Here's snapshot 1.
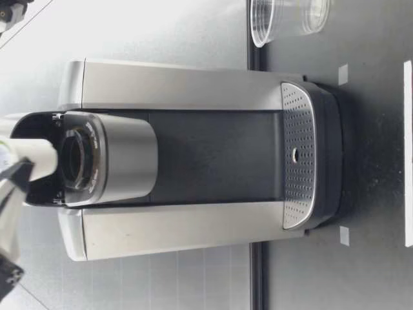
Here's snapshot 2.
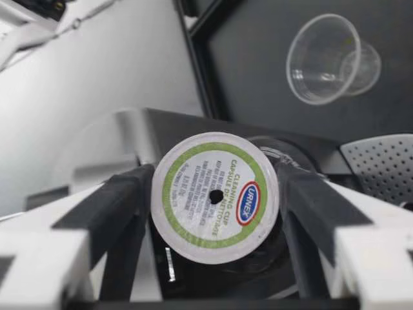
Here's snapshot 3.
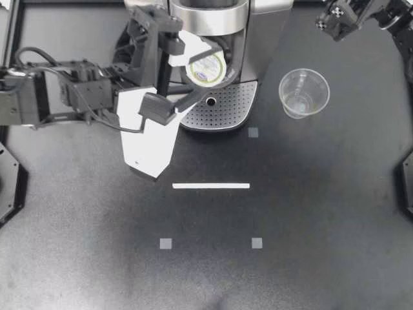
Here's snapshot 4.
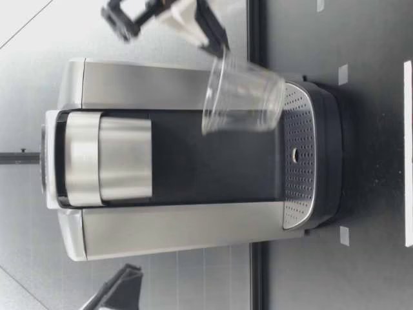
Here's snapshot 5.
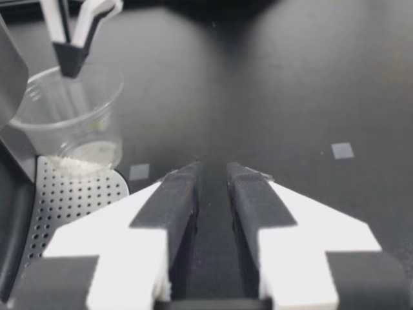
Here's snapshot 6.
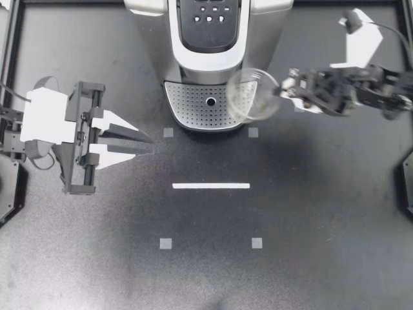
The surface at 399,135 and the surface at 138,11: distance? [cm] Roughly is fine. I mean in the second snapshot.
The distance is about 47 centimeters.
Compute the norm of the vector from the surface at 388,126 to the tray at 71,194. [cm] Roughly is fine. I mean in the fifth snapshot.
I get 33 centimeters.
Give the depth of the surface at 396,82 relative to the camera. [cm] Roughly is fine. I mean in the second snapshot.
Roughly 43 centimeters.
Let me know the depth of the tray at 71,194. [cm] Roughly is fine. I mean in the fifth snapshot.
39 centimeters.
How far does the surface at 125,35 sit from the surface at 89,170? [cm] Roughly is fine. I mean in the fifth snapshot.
approx 25 centimeters
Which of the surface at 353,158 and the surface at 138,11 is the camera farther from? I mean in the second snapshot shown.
The surface at 138,11 is more distant.
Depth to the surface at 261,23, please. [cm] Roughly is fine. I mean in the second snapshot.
It's roughly 59 centimeters from the lens.
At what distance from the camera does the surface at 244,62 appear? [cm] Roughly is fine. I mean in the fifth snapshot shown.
It's roughly 51 centimeters from the lens.
